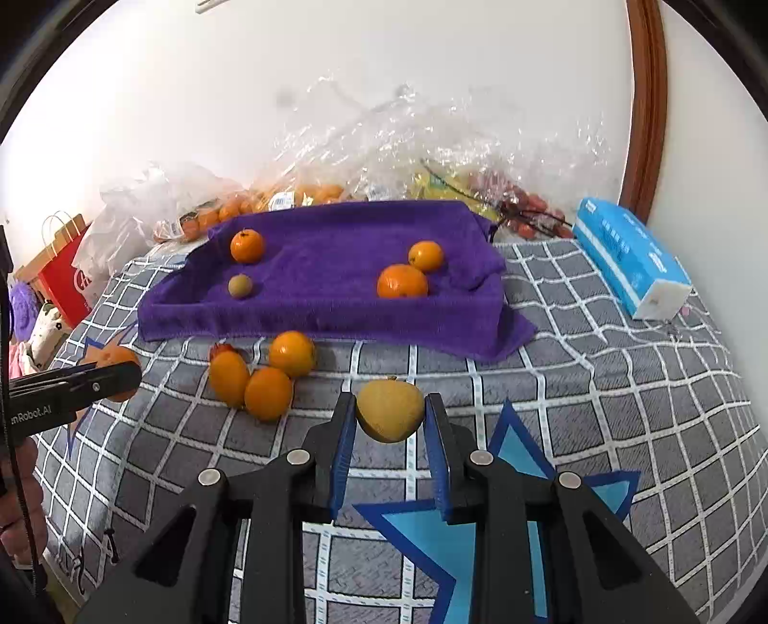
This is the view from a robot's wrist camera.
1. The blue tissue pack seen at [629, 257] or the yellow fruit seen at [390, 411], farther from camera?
blue tissue pack
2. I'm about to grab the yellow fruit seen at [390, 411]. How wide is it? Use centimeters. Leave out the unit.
2.5
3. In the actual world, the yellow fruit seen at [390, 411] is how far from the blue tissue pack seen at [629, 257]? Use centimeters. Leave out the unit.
28.5
